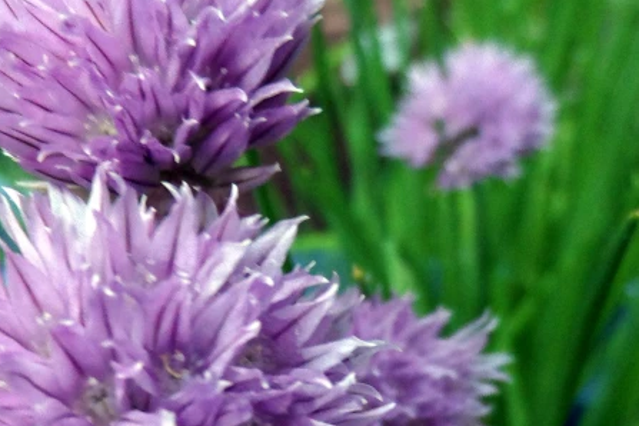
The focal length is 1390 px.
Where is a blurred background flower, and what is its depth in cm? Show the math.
Pixel: (472, 115)
Opposite edges: (382, 145), (546, 90)
Apparent size = √((546 - 382)² + (145 - 90)²) = 173 px
Real size ≈ 3.3 cm
Distance = focal length × real size / apparent size = 1390 × 3.3 / 173 = 26.5 cm
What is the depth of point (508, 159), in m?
0.254
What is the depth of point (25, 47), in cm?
17.3
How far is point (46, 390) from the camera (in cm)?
16.3
